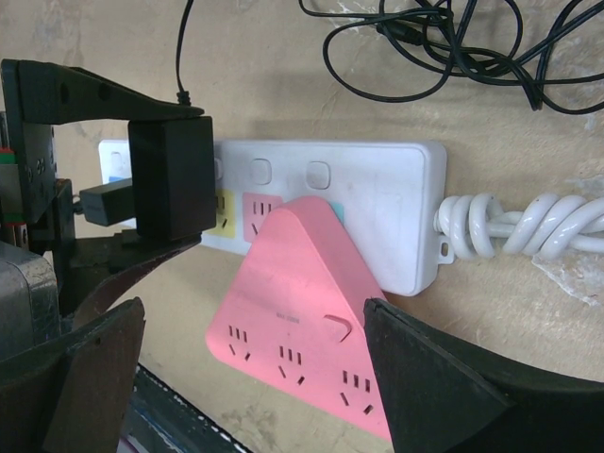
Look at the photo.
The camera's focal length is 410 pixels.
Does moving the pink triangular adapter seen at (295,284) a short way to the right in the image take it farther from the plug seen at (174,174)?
yes
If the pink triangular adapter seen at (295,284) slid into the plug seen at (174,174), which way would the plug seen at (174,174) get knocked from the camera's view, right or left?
left
